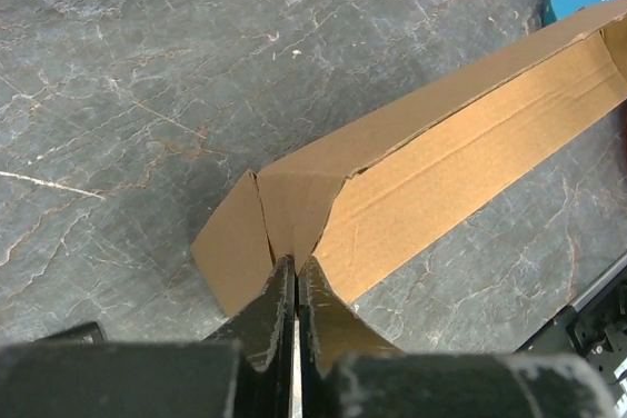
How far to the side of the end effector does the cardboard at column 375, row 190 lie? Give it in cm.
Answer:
right by 3.2
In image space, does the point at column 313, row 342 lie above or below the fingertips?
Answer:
below
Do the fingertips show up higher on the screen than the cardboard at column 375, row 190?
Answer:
no
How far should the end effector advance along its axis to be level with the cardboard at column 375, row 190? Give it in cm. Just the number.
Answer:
4.3
